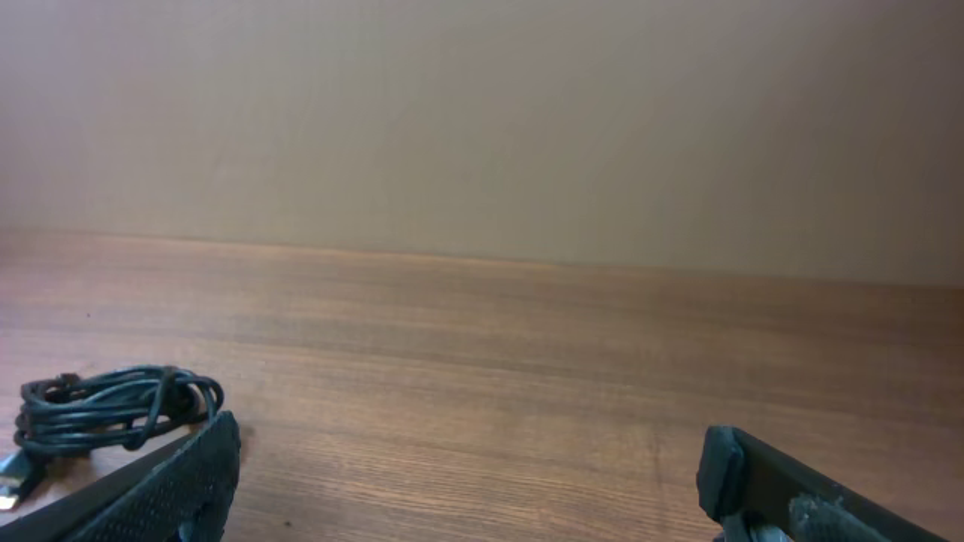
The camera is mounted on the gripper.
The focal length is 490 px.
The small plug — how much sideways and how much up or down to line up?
Left 0.287 m, then down 0.173 m
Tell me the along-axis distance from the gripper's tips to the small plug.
Approx. 0.157 m
